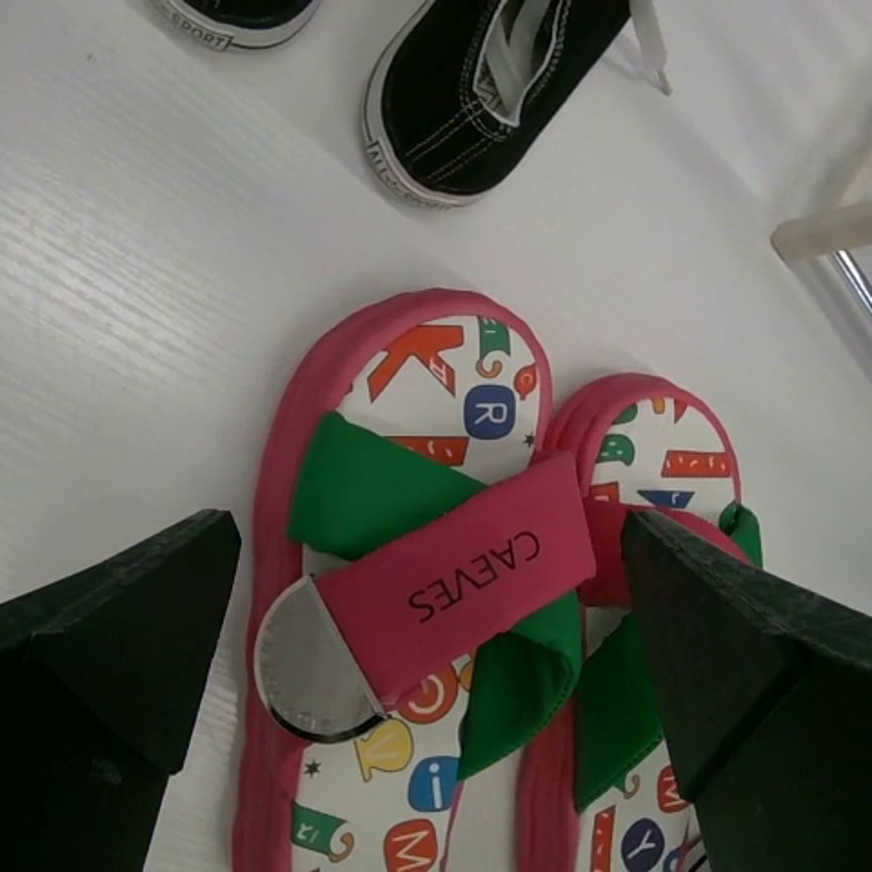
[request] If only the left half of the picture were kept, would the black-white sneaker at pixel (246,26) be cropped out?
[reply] no
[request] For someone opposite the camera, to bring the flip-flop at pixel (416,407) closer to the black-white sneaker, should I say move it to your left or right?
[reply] right
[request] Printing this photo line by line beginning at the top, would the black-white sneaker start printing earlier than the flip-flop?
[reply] yes
